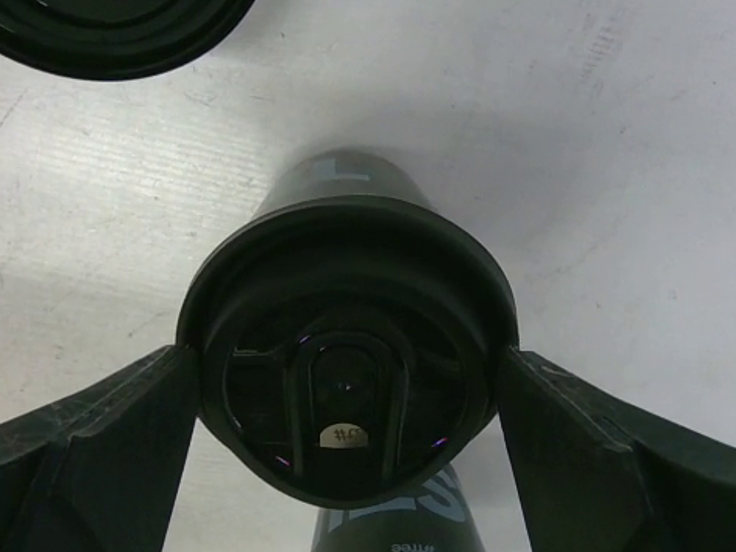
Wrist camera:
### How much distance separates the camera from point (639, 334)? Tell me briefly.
Seen from the camera, point (639, 334) lies at a depth of 10.9in.

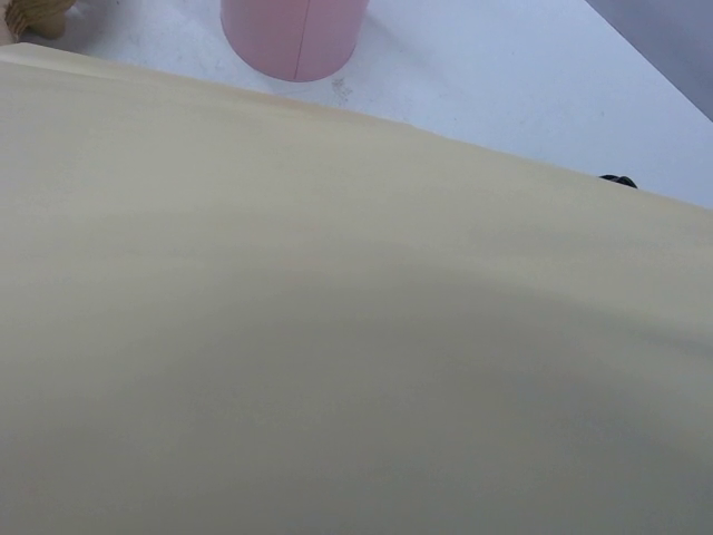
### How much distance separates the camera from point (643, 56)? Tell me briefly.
Seen from the camera, point (643, 56) lies at a depth of 16.9in.

